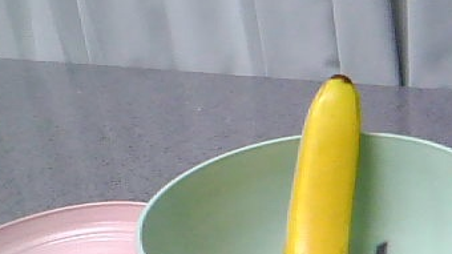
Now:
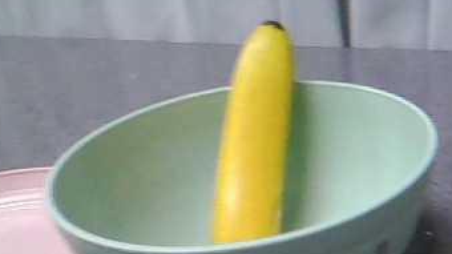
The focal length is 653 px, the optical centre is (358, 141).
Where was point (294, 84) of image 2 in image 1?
[360, 136]
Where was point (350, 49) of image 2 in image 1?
[406, 89]
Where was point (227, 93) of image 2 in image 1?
[298, 143]
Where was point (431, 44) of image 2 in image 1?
out of view
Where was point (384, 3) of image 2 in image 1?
[442, 44]
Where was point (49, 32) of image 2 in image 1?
[118, 60]
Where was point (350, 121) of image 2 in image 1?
[416, 176]
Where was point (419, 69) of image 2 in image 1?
out of view
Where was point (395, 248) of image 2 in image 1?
out of view
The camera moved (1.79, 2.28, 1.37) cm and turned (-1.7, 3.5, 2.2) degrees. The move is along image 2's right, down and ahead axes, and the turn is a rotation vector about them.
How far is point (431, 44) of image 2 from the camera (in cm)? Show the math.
Same point in image 1: out of view, so can't triangulate
Estimated depth ≈ 81.1 cm
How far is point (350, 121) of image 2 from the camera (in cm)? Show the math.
Same point in image 1: (416, 176)
Lens distortion: small
With the camera's turn undone = (416, 176) rotated by (1.7, -3.5, -2.2) degrees = (377, 155)
Parallax in y = 155 - 121 = 34 px
Pixels from centre = 155 - 141 = 14 px
Depth = (focal length × move down - pixels from centre × move ahead) / parallax = (653 × 2.28 - 14 × 1.37) / 34 = (1488.84 - 19.18) / 34 = 1469.66 / 34 = 43.2 cm
